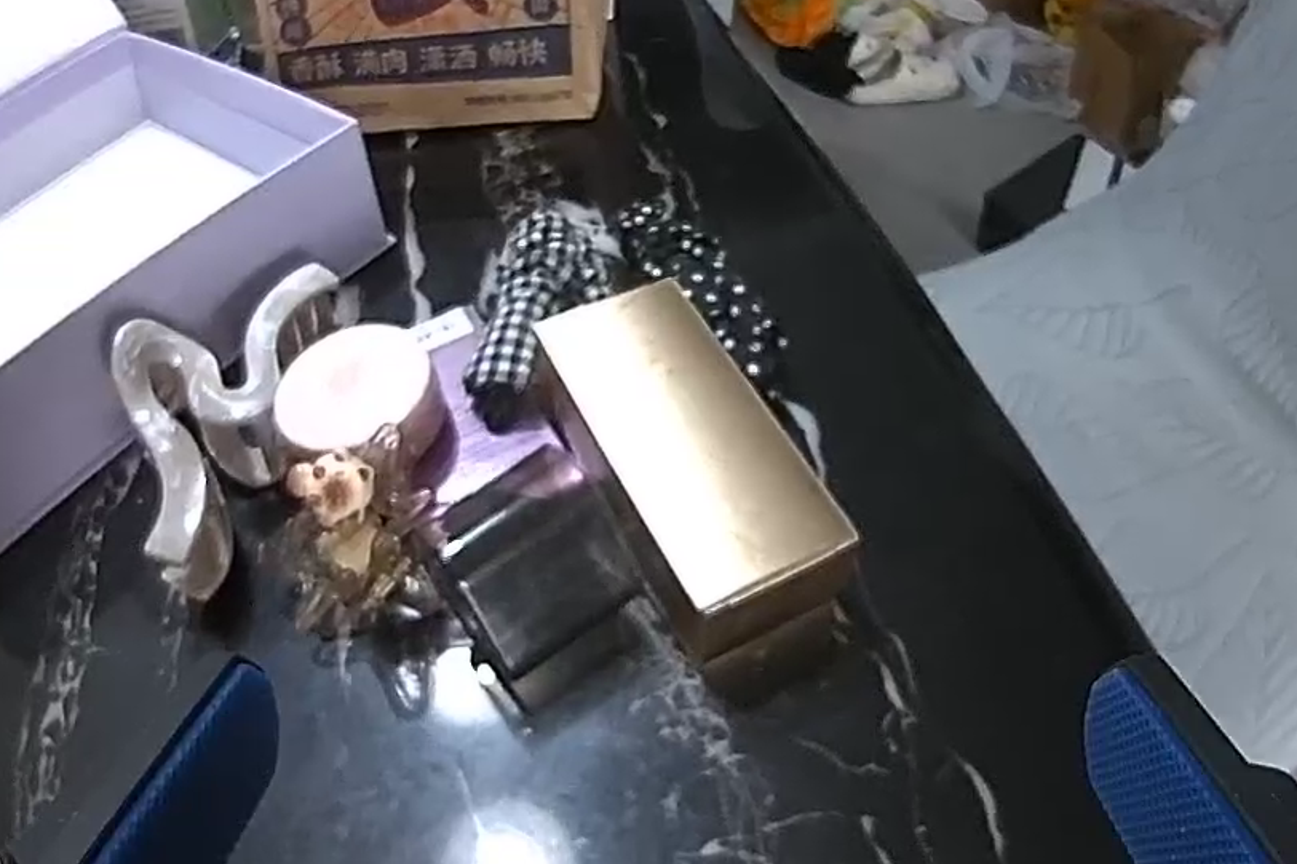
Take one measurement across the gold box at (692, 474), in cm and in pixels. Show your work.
Actual span ≈ 4.7 cm
Endpoints: (623, 514), (780, 425)
Span in the image = √((780 − 623)² + (514 − 425)²) = 180 px
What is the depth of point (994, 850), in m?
0.209
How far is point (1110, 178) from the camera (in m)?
1.425
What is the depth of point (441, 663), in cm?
25.3
